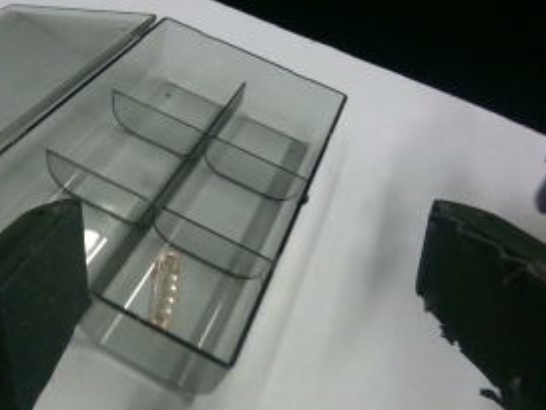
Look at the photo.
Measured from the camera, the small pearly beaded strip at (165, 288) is 20.1 cm away.
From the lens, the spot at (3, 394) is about 6.3 cm away.
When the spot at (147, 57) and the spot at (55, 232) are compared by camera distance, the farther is the spot at (147, 57).
